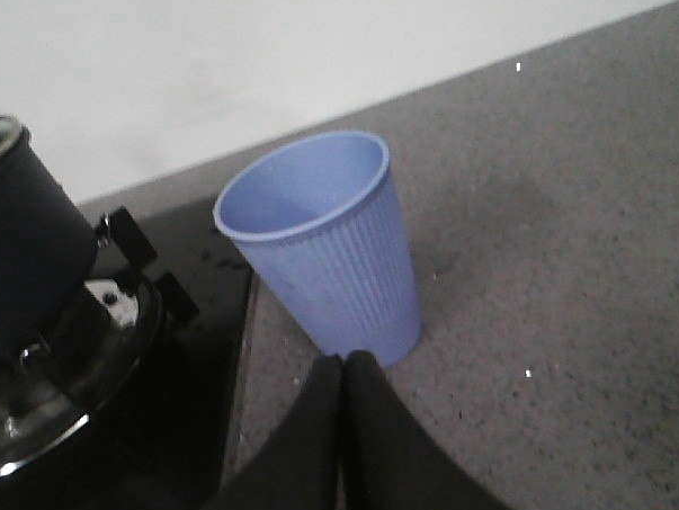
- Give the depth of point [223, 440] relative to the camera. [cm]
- 28.4 centimetres
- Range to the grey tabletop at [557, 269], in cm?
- 29.5 centimetres
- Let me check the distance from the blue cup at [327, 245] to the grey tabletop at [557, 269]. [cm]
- 14.3 centimetres
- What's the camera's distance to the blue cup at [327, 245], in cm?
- 22.2 centimetres
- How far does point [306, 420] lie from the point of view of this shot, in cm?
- 8.6 centimetres
